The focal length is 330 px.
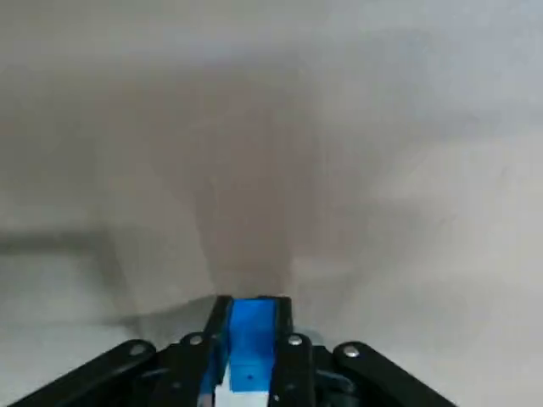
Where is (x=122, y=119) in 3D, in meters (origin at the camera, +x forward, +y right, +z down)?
(0.131, -0.060, -0.035)

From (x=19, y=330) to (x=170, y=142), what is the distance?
12.5cm

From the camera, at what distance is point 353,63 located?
0.13m

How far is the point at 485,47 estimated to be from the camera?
12.7 cm

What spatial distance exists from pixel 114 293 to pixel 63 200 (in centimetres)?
5.0

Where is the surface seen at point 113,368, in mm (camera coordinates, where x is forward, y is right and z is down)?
(94, -46, 46)

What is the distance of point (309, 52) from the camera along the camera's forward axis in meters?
0.13

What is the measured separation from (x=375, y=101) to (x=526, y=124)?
6.6 centimetres

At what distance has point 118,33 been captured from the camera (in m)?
0.12

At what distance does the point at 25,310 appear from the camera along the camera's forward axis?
0.16 meters

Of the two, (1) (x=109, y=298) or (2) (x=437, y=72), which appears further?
(1) (x=109, y=298)

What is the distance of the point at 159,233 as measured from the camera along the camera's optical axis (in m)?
0.15

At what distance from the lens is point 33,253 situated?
0.490ft

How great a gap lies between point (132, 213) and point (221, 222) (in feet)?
0.13

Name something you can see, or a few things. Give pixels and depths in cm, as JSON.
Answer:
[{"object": "blue cube", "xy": [250, 343], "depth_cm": 13.3}]

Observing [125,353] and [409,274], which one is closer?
[125,353]

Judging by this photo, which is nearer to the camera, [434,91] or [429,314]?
[434,91]

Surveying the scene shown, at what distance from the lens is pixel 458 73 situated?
0.424ft
